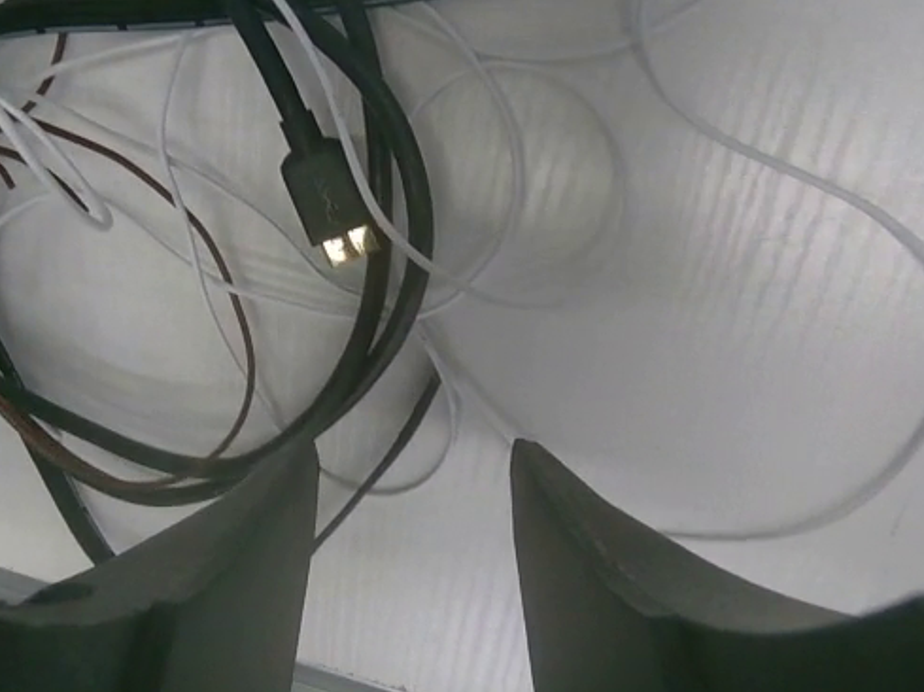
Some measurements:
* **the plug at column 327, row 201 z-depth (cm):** 16
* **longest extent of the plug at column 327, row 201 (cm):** 3
